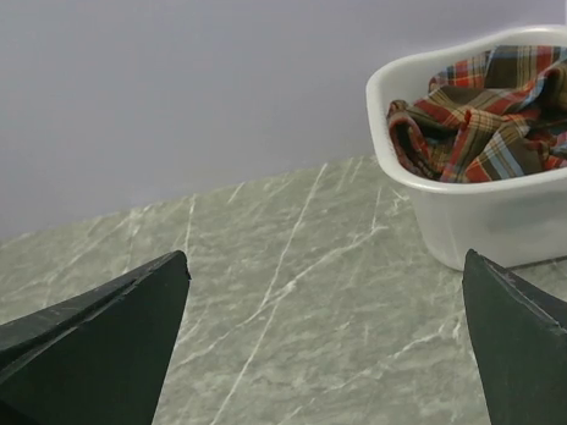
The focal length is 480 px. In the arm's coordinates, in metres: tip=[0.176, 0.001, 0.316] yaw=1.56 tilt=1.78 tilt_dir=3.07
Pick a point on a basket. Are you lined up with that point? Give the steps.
Basket: pixel (538, 214)
Where the gripper would land if lowered vertically: below the image
Gap right in the image ≈ 0.136 m
Gap up in the image ≈ 0.263 m
Image right, in the arm's axes = (cos(yaw), sin(yaw)) = (cos(1.56), sin(1.56)) = (0.011, 1.000)
Image up, in the arm's axes = (-sin(yaw), cos(yaw)) = (-1.000, 0.011)
Move = gap right · image right + gap up · image up = 0.136 · (0.011, 1.000) + 0.263 · (-1.000, 0.011) = (-0.262, 0.139) m
New position = tip + move = (0.176, 0.001) + (-0.262, 0.139) = (-0.086, 0.140) m
Distance to move = √((-0.262)² + 0.139²) = 0.297 m
Lined up (within 0.02 m)? 0.297 ≥ 0.02, so no
